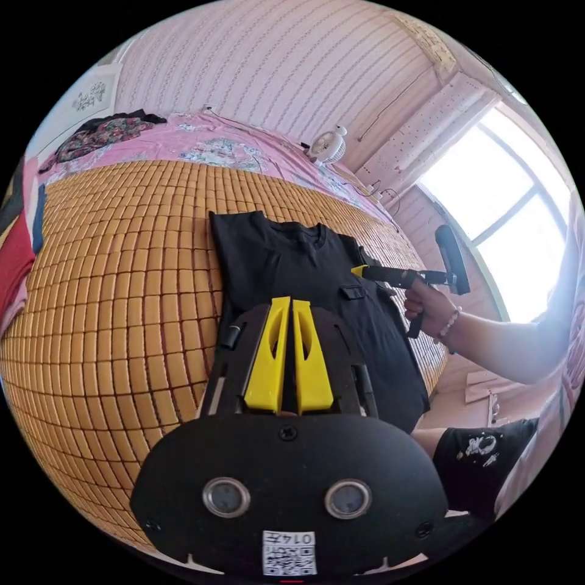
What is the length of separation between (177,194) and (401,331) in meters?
0.782

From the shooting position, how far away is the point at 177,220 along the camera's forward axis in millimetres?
303

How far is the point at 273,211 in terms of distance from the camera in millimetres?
483

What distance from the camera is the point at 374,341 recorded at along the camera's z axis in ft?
1.361

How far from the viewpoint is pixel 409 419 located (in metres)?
0.348

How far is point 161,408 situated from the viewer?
0.158 m

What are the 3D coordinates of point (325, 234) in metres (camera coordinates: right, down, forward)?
(0.105, -0.208, 0.534)

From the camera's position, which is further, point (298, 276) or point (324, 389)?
point (298, 276)

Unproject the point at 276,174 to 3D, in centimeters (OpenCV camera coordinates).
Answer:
(-7.7, -54.7, 64.2)

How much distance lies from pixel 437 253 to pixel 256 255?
220.0 cm

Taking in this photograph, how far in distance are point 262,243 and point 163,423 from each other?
0.390 meters

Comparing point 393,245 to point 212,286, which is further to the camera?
point 393,245

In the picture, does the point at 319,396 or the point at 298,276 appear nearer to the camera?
the point at 319,396

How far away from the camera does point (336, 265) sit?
485 mm

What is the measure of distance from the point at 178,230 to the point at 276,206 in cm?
31.8

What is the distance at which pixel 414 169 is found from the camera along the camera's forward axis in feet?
4.470

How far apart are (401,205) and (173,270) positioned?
98.48 inches

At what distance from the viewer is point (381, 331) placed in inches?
17.61

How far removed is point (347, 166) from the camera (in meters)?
1.958

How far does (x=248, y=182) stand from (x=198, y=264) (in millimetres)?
409

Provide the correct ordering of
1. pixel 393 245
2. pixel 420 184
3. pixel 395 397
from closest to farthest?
1. pixel 395 397
2. pixel 393 245
3. pixel 420 184

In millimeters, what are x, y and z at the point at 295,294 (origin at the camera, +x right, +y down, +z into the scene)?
(3, -8, 361)

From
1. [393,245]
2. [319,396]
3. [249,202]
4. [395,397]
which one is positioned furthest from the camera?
[393,245]
